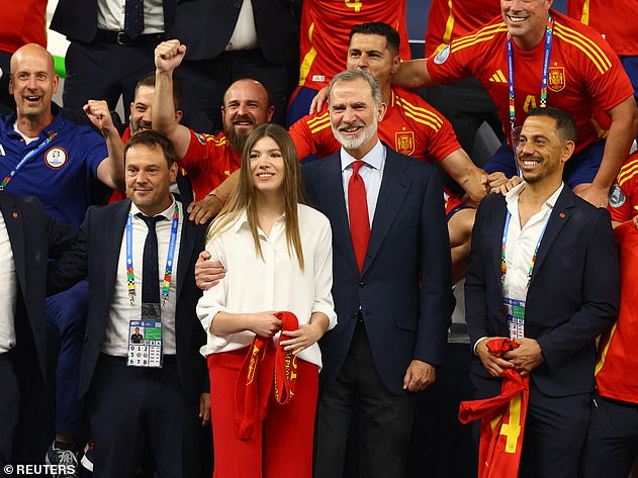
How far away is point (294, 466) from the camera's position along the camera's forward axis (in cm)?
740

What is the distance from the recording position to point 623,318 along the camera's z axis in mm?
7707

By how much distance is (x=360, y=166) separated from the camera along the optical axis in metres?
8.16

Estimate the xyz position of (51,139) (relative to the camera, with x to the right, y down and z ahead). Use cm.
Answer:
(-134, -49, 1007)

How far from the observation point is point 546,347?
7.55m

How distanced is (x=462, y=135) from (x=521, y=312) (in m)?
4.34

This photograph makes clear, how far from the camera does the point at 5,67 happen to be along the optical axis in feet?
36.7

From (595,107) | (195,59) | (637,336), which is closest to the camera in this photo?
(637,336)

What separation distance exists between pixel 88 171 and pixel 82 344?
1374 mm

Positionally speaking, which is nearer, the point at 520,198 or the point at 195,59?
the point at 520,198

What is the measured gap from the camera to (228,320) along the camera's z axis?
24.0 feet

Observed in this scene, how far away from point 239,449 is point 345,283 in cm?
93

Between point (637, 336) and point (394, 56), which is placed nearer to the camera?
point (637, 336)

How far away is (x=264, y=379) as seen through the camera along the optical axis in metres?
7.37

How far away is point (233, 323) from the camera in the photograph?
7285 mm

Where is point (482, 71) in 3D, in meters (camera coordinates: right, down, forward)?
(0.79, -0.81, 9.70)

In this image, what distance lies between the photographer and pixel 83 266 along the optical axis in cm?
871

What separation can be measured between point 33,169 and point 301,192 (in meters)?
2.44

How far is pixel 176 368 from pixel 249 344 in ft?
3.70

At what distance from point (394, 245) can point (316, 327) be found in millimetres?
675

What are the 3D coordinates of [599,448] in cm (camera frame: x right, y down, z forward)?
(106, 79, 761)

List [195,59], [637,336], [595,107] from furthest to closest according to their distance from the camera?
[195,59], [595,107], [637,336]

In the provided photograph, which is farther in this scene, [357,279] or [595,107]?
[595,107]
